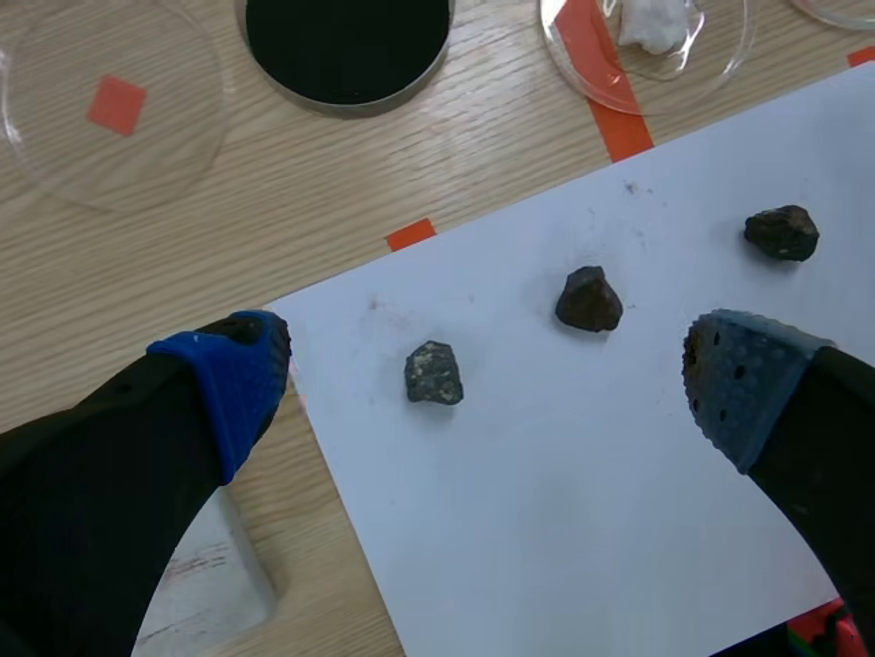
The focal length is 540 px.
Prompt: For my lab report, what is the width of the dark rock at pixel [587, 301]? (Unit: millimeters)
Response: 26 millimetres.

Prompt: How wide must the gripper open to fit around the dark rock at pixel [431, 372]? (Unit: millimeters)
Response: 21 millimetres.

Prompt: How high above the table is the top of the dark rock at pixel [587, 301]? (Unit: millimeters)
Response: 21 millimetres.

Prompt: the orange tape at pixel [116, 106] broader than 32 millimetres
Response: No.

